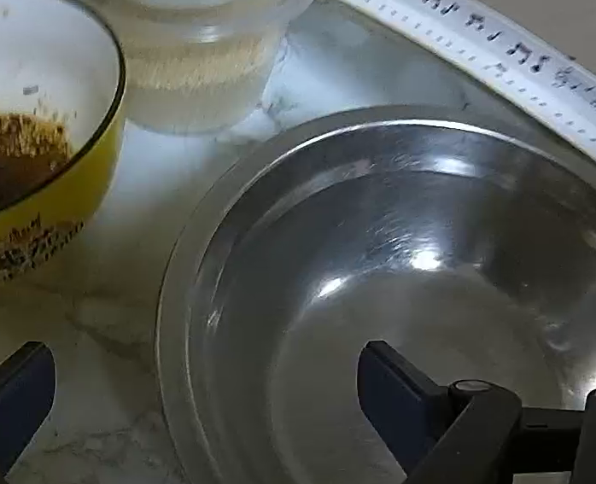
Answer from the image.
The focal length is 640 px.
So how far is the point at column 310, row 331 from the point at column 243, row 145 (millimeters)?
100 mm or so.
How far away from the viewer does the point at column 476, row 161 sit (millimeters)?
About 245 mm from the camera.
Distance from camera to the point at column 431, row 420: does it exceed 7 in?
no
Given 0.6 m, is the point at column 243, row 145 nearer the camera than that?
yes
